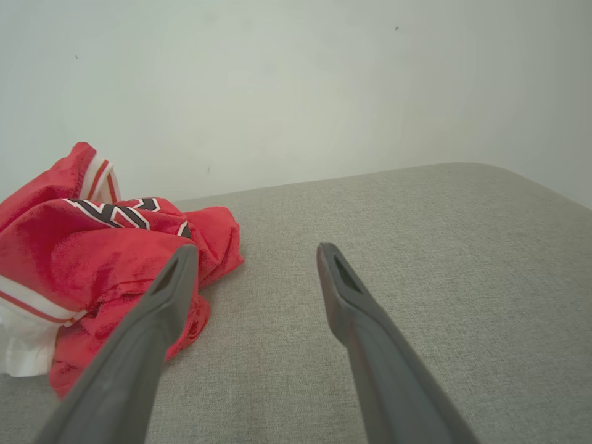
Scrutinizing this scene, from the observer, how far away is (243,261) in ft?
0.893

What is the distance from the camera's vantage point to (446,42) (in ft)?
1.823

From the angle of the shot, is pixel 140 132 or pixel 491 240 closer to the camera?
pixel 491 240

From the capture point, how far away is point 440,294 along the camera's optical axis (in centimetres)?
24.7

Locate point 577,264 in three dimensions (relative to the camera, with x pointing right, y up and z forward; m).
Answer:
(0.239, -0.036, 0.272)

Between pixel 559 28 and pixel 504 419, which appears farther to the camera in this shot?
pixel 559 28

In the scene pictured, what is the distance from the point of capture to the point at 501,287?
0.251 meters

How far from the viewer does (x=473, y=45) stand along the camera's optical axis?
562mm

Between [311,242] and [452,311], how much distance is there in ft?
0.448

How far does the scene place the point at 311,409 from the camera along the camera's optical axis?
0.182m

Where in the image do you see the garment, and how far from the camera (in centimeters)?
(82, 246), 18.8 centimeters

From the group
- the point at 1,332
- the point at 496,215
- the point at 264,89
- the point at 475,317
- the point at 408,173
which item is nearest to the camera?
the point at 1,332

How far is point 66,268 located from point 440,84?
2.133 ft

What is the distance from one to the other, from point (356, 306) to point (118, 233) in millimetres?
175

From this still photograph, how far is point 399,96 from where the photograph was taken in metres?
0.589

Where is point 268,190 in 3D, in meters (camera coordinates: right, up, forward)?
(-0.043, 0.048, 0.461)

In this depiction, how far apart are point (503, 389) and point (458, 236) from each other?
15.5 centimetres

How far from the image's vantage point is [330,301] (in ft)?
0.301
